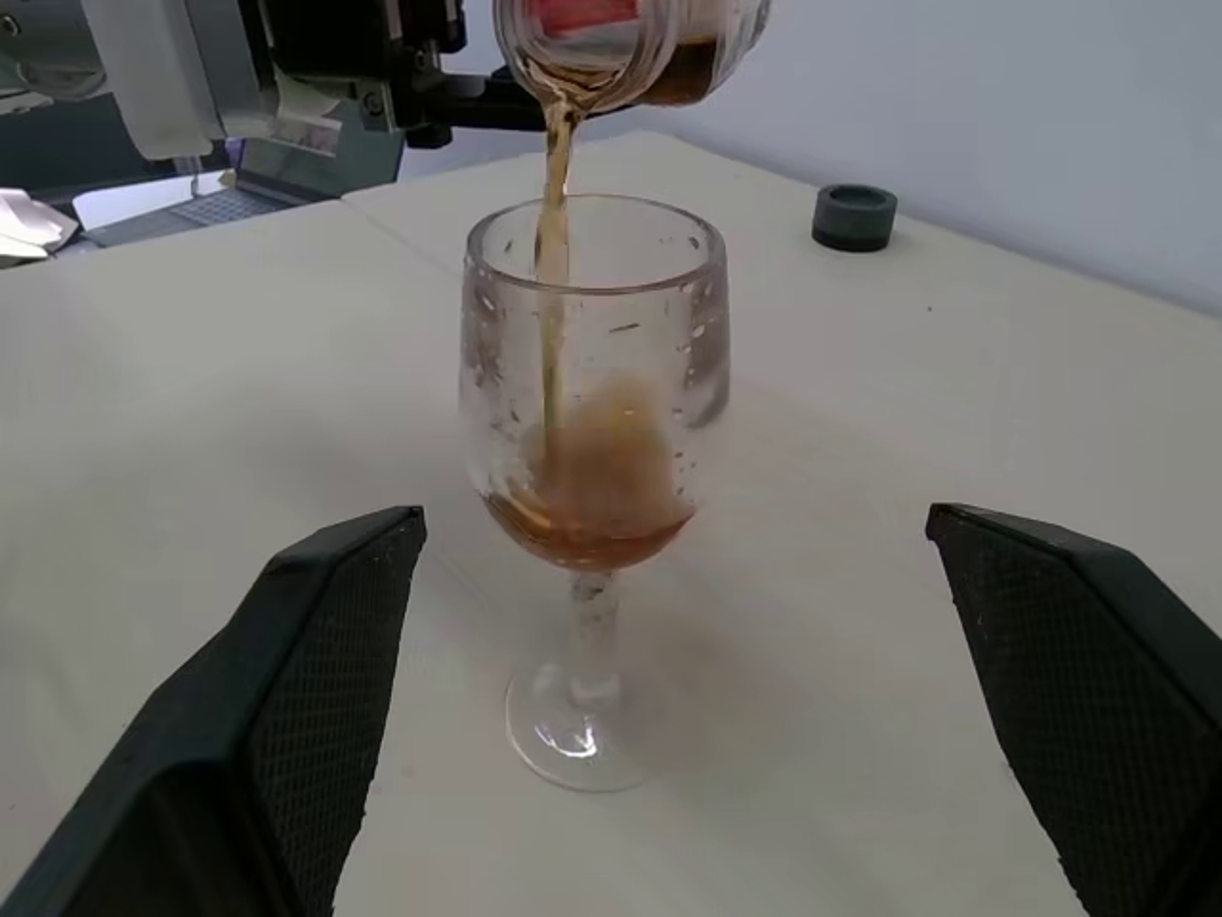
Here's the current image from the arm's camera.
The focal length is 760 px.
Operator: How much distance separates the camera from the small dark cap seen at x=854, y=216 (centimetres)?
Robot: 61.2
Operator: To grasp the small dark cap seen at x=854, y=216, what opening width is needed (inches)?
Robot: 2.6
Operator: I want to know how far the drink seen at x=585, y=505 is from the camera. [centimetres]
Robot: 18.8
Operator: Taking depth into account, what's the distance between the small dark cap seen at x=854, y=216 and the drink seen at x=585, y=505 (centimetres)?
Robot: 51.8
